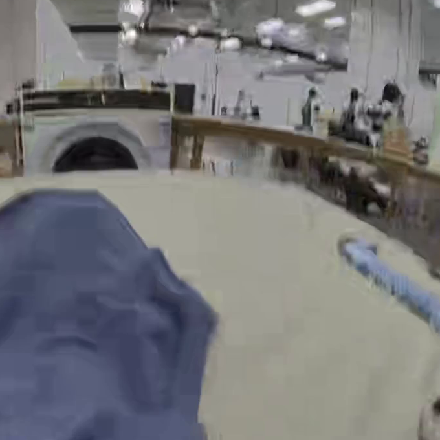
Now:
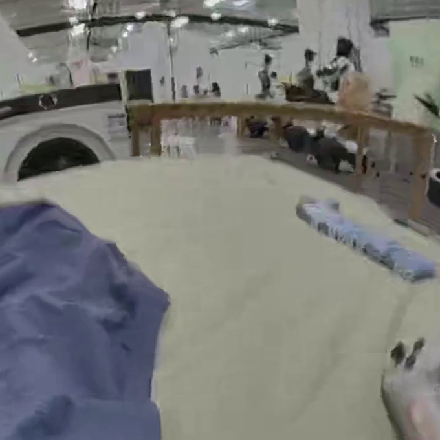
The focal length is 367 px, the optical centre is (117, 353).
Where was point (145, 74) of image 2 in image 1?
[189, 88]
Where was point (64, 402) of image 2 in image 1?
[105, 410]
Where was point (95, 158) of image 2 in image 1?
[133, 162]
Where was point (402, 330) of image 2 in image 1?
[437, 383]
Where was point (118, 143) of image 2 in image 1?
[158, 152]
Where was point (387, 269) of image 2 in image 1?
[423, 320]
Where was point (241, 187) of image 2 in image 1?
[282, 215]
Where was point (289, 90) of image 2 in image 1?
[330, 125]
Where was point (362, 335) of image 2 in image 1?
[398, 382]
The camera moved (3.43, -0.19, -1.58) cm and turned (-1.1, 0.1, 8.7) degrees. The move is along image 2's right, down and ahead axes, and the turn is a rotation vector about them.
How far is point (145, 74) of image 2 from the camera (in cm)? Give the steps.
In image 1: (189, 88)
Lens distortion: too large to triangulate
Estimated depth: about 590.9 cm
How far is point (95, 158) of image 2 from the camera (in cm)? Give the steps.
In image 1: (133, 162)
Lens distortion: too large to triangulate
Estimated depth: about 137.3 cm
